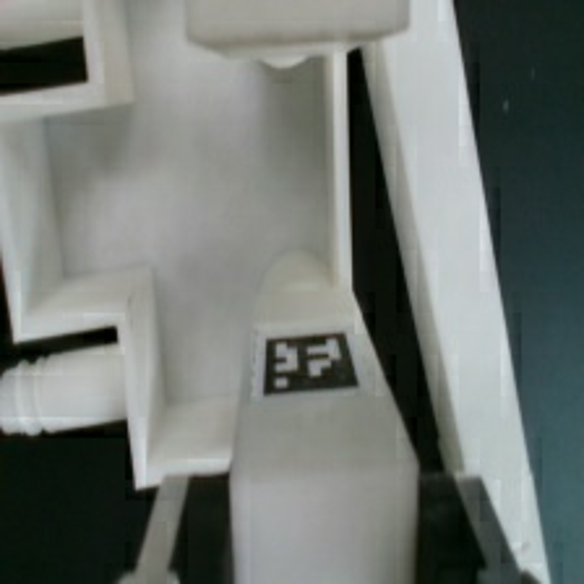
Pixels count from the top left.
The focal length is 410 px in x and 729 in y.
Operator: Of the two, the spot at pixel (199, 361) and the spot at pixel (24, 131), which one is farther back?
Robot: The spot at pixel (199, 361)
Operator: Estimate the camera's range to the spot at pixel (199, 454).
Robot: ~132 mm
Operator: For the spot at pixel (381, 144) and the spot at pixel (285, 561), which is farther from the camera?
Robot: The spot at pixel (381, 144)
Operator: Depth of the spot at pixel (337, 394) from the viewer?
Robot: ~74 mm
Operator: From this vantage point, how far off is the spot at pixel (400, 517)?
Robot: ~62 mm
